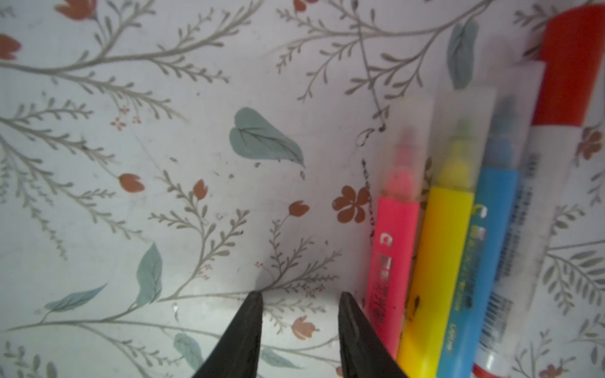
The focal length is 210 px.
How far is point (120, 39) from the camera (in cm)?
7.9
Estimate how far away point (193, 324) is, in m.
0.098
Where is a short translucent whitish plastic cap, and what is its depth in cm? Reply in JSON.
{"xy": [503, 158], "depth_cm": 8.1}
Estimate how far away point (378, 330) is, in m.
0.089
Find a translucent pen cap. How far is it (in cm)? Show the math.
Position in the image: (465, 108)
Edge pixels: (447, 188), (469, 87)
Apparent size = √((469 - 447)² + (188 - 87)²) = 103 px
True size ≈ 4.1 cm
Distance = focal length · true size / apparent size = 210 · 4.1 / 103 = 8.4 cm
